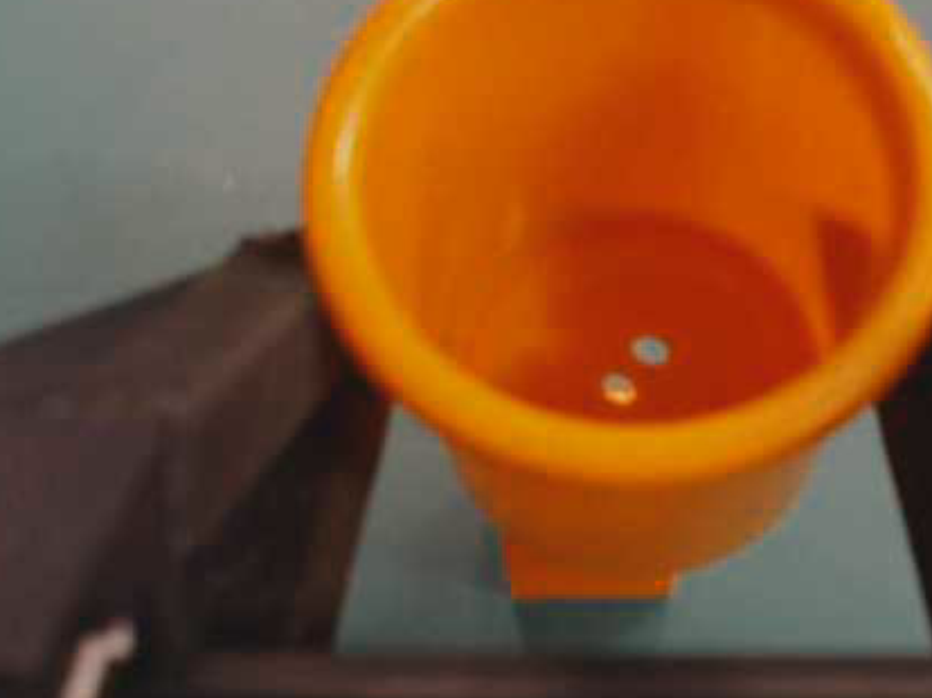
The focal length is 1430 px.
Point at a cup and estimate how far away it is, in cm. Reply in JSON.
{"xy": [631, 185], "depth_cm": 15.6}
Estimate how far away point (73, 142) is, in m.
0.253
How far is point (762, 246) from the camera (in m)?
0.154
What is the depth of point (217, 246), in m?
0.242
